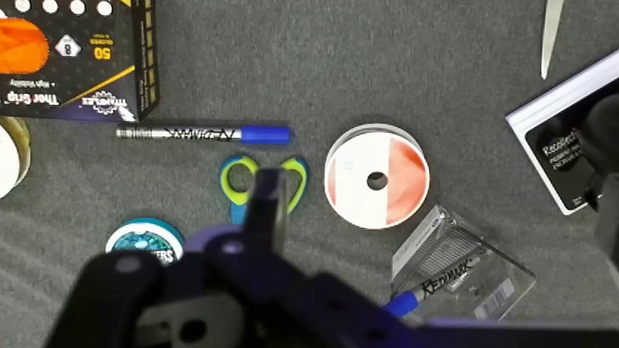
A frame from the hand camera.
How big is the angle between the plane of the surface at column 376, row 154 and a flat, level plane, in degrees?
3 deg

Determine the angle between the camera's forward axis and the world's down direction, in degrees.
24 deg

